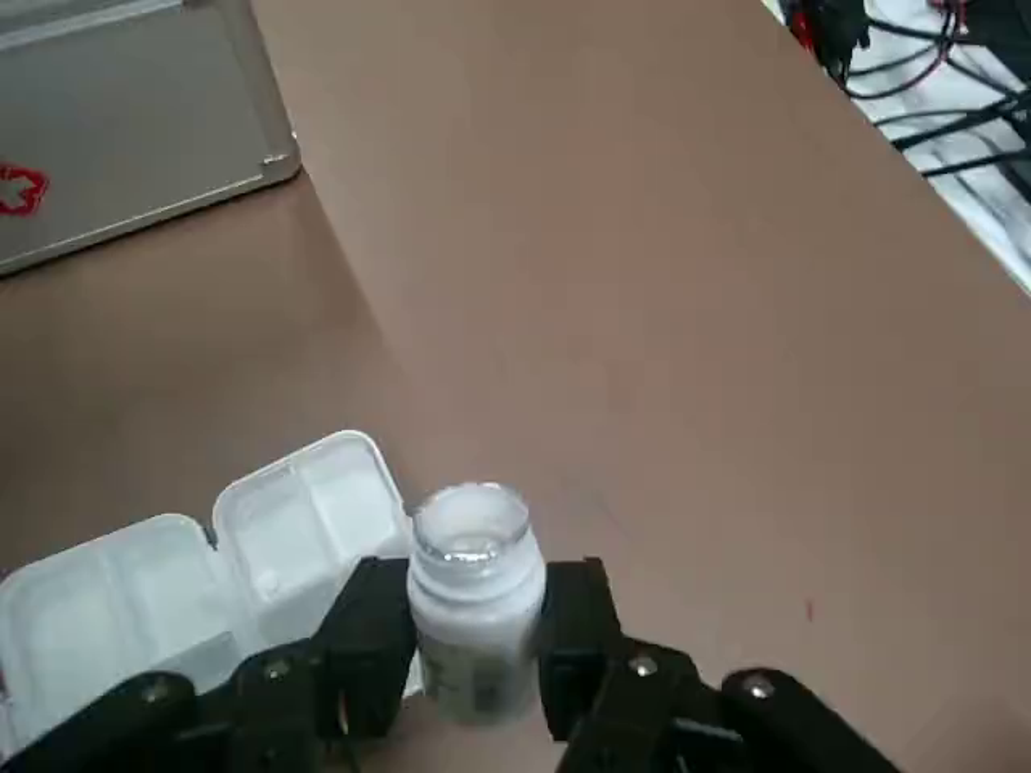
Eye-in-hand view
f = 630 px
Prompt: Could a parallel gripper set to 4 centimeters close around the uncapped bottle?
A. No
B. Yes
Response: B.

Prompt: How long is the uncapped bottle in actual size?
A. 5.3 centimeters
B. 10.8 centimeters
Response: A.

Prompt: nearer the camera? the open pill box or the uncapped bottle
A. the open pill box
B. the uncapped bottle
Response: B.

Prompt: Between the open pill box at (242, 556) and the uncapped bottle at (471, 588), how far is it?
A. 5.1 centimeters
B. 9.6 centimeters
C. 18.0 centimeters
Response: C.

